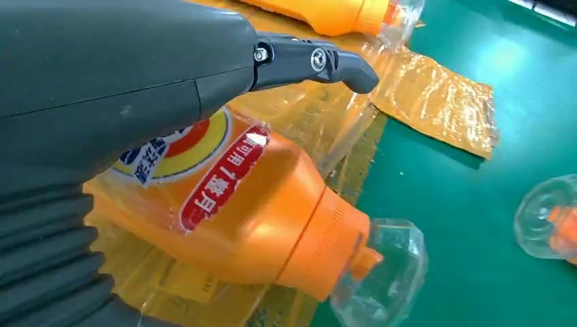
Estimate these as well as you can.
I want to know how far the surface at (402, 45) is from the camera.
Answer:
~275 millimetres
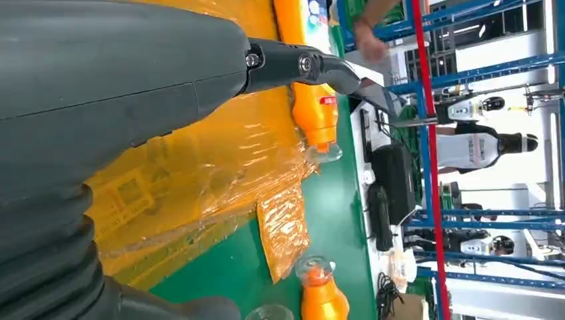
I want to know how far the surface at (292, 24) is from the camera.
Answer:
~396 millimetres
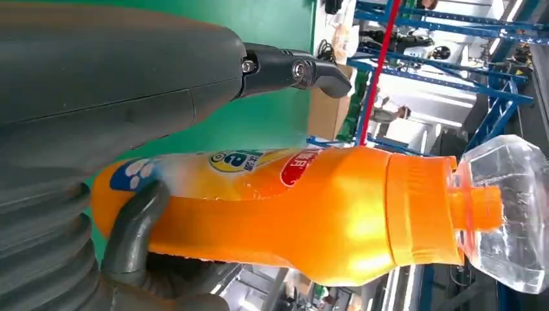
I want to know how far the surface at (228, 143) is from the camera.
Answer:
~552 millimetres
